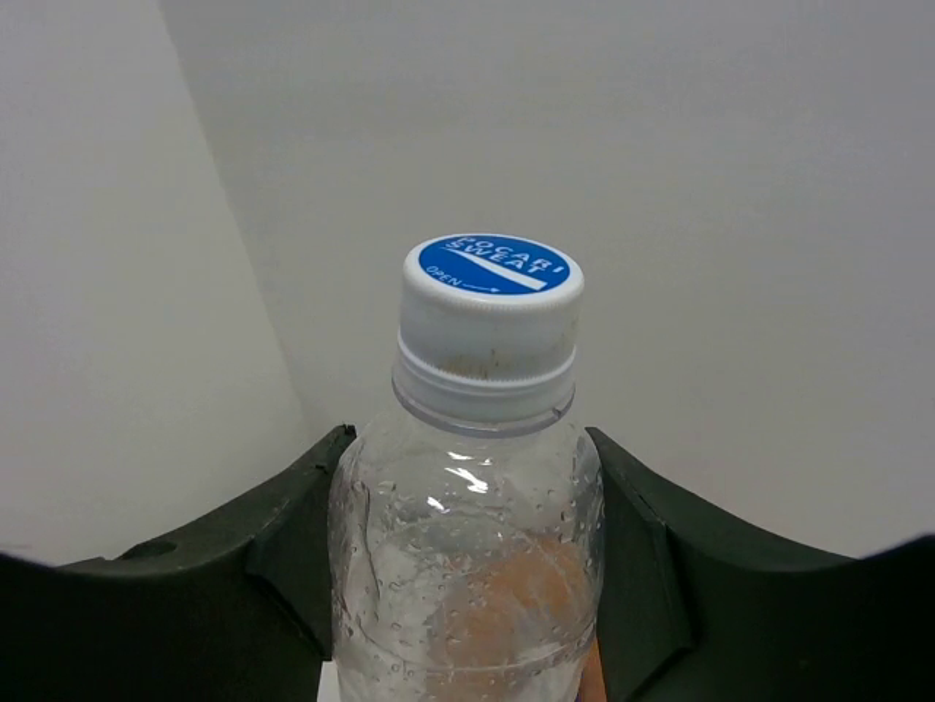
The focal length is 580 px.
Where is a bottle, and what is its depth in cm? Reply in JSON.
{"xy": [465, 511], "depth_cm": 10.3}
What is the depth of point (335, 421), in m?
0.912
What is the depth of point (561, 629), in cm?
11.4
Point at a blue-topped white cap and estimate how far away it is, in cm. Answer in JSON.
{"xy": [491, 300], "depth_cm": 9.1}
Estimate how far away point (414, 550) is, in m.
0.105
